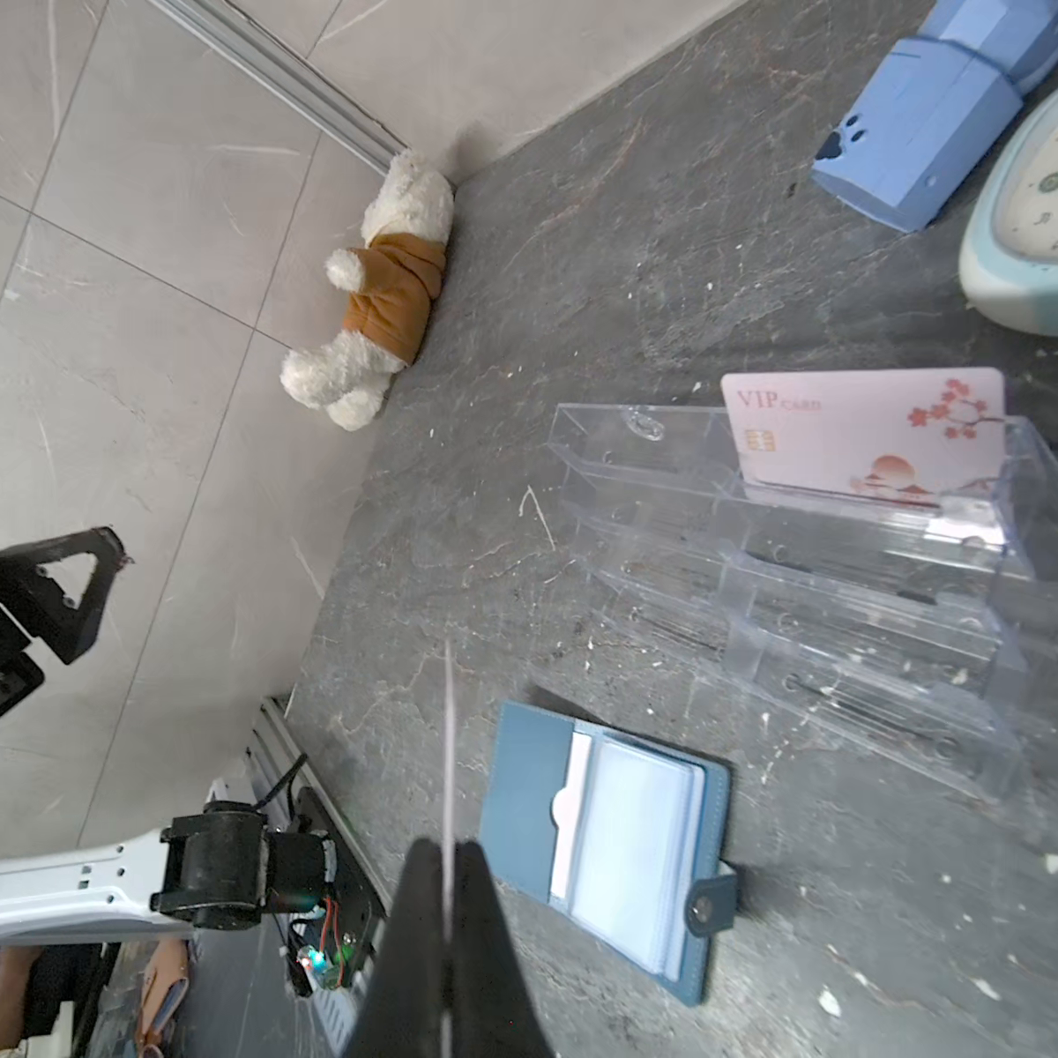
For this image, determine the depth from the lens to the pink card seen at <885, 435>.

That's 19.3 centimeters.

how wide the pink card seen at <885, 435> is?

I'd estimate 4.4 centimeters.

